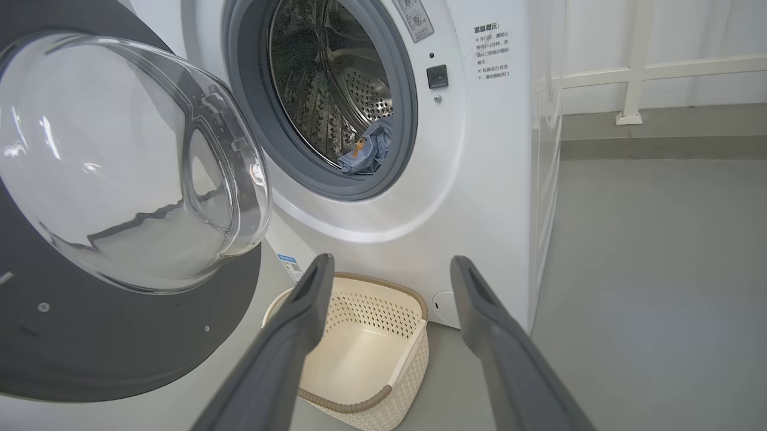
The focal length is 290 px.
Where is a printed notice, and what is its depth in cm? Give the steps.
Location: (491, 36)
Opposite edges: (475, 52), (508, 51)
Size in the image = sqrt((508 - 475)^2 + (52 - 51)^2) = 33 px
Real size: about 2.8 cm
Distance from the camera = focal length * real size / size in the image = 290 * 2.8 / 33 = 24.6 cm
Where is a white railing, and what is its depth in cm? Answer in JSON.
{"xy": [640, 72], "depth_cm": 78.4}
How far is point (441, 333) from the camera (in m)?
0.539
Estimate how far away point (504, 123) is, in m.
0.287
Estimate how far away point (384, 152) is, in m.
0.498
